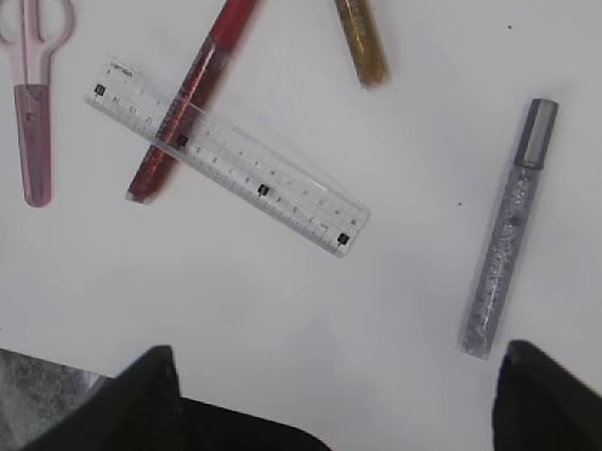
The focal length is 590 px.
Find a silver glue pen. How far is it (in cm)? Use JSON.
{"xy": [507, 229], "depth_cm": 28.8}
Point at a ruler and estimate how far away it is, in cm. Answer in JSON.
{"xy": [226, 155], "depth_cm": 31.5}
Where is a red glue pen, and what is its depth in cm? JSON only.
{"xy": [189, 89], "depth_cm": 31.2}
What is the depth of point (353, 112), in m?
0.308
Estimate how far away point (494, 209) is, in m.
0.299
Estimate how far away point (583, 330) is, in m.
0.297
